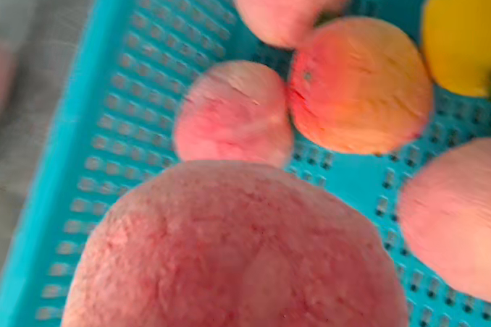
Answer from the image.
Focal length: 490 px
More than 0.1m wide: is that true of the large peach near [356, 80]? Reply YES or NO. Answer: NO
